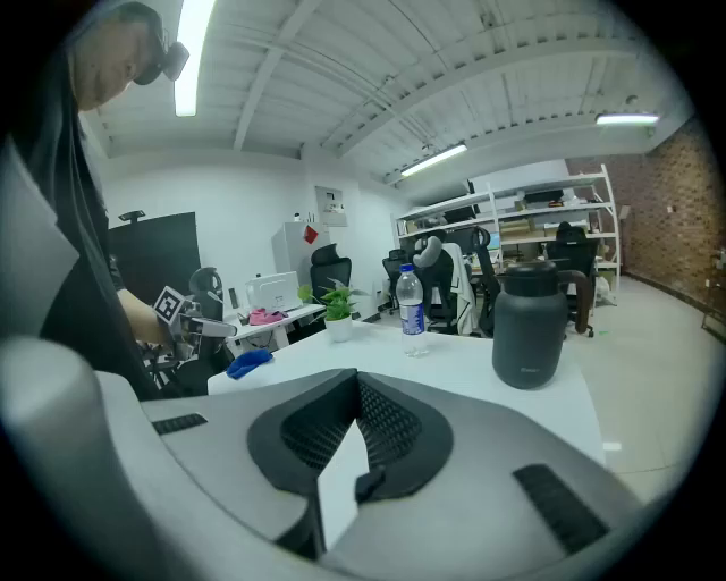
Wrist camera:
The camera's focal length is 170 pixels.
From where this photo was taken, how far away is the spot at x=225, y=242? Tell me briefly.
It's about 1.56 meters away.
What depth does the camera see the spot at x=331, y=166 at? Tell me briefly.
It's 2.31 meters away.
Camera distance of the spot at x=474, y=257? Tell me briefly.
I'd estimate 2.13 meters.
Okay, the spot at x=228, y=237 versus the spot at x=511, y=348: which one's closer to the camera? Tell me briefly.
The spot at x=511, y=348, it seems.
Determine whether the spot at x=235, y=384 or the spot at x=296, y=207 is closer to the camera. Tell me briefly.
Pretty sure it's the spot at x=235, y=384.
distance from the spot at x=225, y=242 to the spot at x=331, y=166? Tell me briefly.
Best guess: 1.88 meters.
